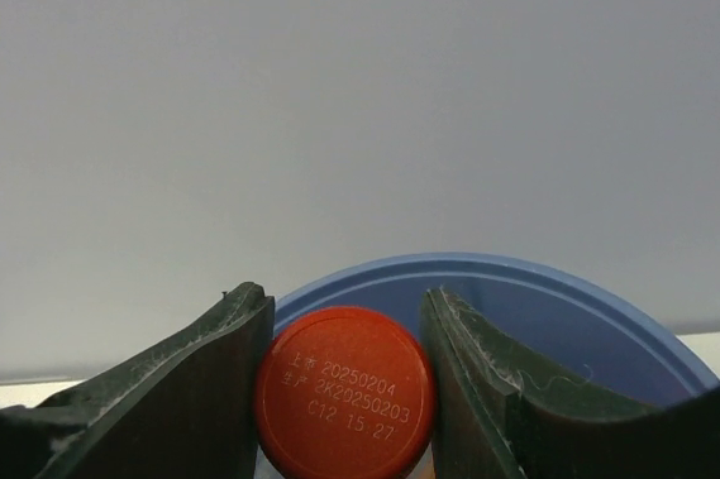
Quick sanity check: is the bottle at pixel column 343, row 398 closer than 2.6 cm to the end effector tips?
nope
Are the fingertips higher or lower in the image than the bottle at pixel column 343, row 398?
higher
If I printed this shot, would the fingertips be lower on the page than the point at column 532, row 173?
yep
